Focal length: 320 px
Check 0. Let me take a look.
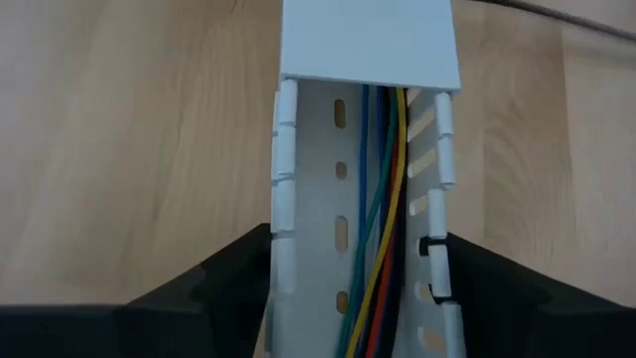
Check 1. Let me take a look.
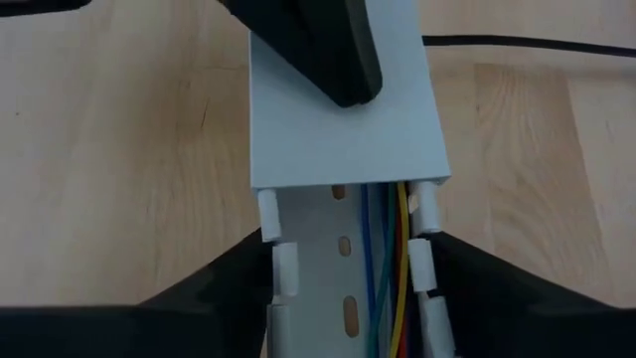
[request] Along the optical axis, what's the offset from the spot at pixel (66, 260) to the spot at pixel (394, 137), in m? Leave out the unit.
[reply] -0.037
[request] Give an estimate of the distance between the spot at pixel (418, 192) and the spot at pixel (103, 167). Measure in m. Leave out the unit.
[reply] 0.129
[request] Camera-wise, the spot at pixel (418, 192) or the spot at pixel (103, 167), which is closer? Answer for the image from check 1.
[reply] spot at pixel (418, 192)
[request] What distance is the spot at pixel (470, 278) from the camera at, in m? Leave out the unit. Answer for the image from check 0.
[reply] 0.078
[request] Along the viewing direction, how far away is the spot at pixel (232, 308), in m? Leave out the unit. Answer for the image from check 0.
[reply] 0.068
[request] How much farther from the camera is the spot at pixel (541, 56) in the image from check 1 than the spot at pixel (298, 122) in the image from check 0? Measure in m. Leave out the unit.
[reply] 0.038
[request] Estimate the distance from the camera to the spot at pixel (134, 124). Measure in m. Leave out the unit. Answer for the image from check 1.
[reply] 0.143
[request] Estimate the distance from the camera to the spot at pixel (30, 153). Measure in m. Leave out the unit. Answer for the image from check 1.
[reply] 0.137
